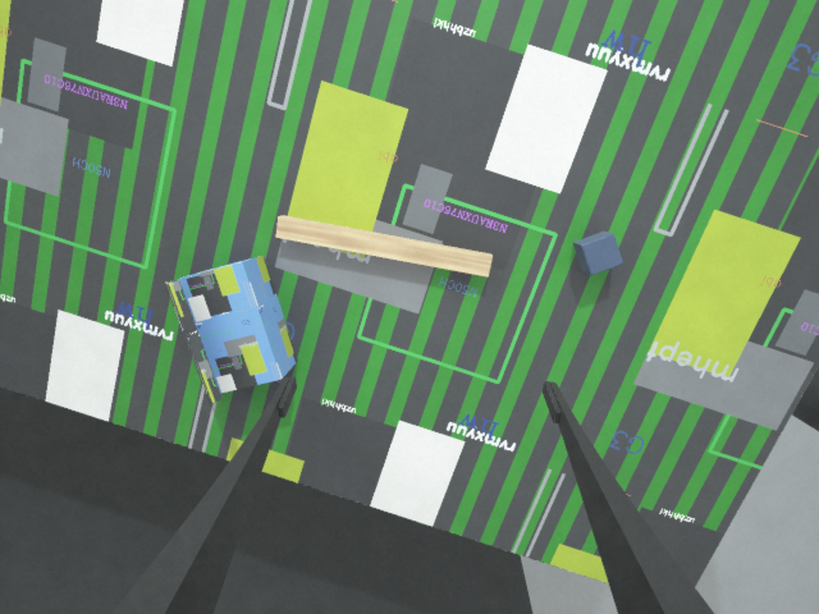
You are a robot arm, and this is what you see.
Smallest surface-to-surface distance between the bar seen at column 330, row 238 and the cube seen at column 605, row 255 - 0.063m
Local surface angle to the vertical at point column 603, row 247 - 90 degrees
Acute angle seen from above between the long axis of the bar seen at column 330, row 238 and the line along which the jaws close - 10 degrees
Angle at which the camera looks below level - 77 degrees
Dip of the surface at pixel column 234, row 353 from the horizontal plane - 0 degrees
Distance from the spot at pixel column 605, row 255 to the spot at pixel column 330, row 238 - 0.205m
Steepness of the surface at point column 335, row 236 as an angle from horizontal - 0 degrees
